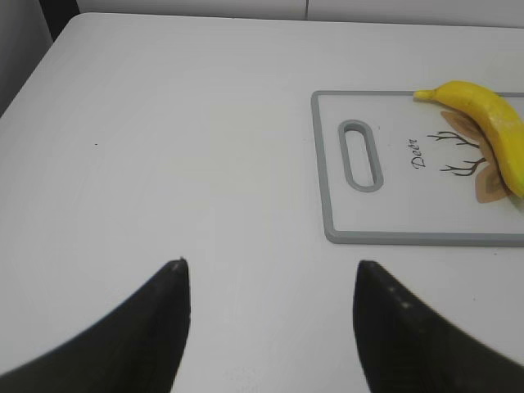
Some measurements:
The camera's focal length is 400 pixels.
1. How far are the gripper fingertips from the board at x=392, y=214? (Unit: cm) A rough figure will do. Number only.
31
